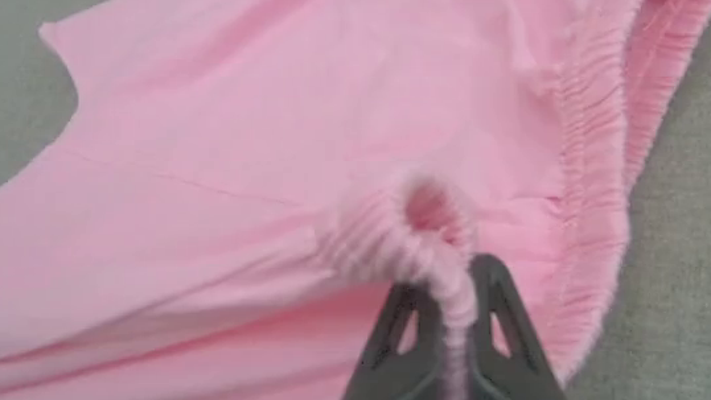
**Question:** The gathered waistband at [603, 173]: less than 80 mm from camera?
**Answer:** No.

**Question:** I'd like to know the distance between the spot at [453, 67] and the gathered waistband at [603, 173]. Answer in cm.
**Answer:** 7.9 cm.

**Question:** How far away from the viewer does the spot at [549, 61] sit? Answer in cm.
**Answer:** 18.4 cm.

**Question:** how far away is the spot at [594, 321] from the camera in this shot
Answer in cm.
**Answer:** 13.3 cm.

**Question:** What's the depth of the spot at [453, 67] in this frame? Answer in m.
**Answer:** 0.211 m.

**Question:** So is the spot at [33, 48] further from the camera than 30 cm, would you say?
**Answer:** Yes.

